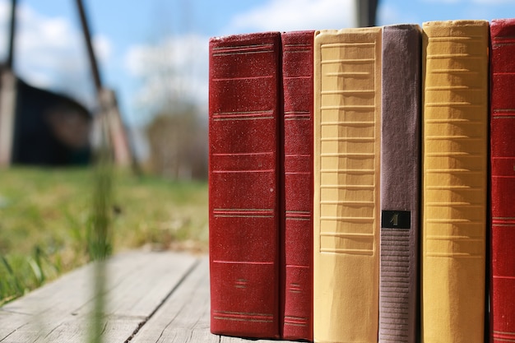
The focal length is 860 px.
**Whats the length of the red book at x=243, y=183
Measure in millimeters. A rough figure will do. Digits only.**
206

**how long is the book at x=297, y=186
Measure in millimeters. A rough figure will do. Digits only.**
204

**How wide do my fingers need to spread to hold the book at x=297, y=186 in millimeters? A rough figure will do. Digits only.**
18

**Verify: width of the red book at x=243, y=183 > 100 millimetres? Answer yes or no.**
No

